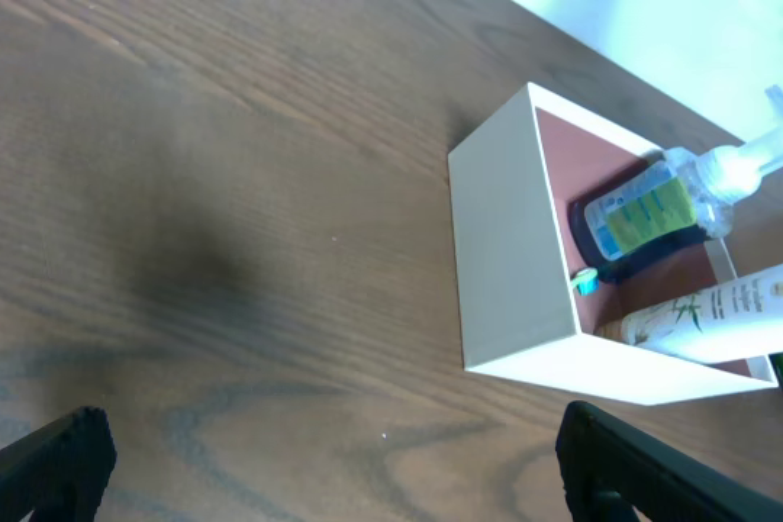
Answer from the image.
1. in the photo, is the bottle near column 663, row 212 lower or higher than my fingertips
Higher
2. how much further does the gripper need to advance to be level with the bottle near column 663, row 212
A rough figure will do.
27 centimeters
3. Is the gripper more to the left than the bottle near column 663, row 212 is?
Yep
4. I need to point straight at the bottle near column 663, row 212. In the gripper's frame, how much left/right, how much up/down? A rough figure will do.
Right 26 centimeters; down 5 centimeters
